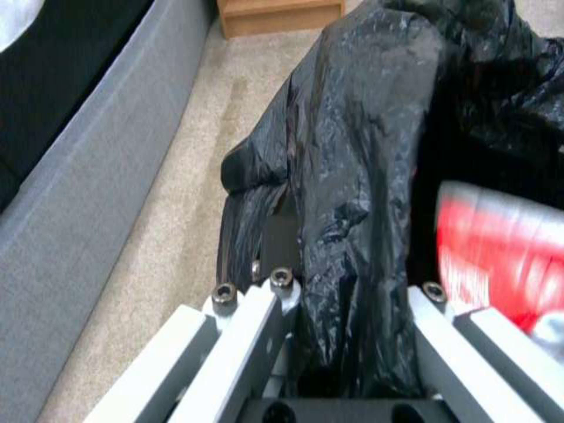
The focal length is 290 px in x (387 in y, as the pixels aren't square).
Input: If I'm looking through this camera, how far away is the surface at 47,143 (centimeters)? Just the number.
Output: 45.5
Input: What's the depth to the surface at 25,79 (centimeters)? Just the number.
Output: 42.1
Input: Compute the norm of the vector from the surface at 68,102 to the surface at 25,79. Give it in centimeters. Just the number.
Output: 6.8
Input: what is distance between the surface at 47,143 and the surface at 170,101
Give it in centimeters. Just the number.
Output: 30.6
Input: Is the surface at 200,280 located more distant from the camera compared to the surface at 172,327? (Y/N)
Output: Y.
